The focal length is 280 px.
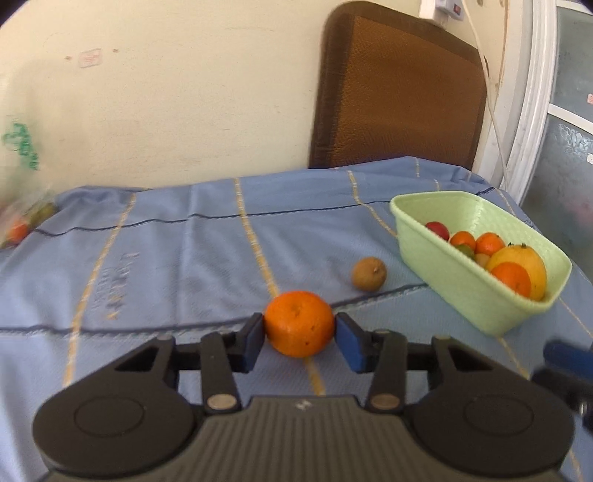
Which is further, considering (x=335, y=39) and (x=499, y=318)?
(x=335, y=39)

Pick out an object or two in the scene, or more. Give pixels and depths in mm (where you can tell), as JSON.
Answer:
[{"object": "tangerine", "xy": [299, 323], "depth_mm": 137}, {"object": "green basket", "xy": [463, 297], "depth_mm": 186}, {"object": "blurred plastic bag", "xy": [22, 219]}, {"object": "small brown fruit", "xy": [369, 273], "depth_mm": 201}, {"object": "blue tablecloth", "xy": [166, 260], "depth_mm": 222}]

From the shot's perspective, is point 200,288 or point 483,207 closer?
point 200,288

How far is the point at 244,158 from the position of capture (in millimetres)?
375

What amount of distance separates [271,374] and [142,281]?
0.130m

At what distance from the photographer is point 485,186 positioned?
435 mm

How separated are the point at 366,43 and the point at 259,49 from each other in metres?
0.146

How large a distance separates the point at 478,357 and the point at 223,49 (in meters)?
0.391

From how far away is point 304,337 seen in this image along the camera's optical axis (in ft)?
0.444

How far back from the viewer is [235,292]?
0.651 feet

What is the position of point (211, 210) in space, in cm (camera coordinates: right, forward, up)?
(-11.0, 31.2, 5.3)

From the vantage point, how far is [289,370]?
0.492ft

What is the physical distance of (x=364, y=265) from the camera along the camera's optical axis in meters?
0.206

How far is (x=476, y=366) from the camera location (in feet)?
0.227

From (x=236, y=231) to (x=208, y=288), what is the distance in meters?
0.090

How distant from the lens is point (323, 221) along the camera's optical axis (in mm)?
303

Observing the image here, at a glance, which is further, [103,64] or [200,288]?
[103,64]

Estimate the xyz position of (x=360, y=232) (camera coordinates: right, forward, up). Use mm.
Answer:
(59, 284, 24)
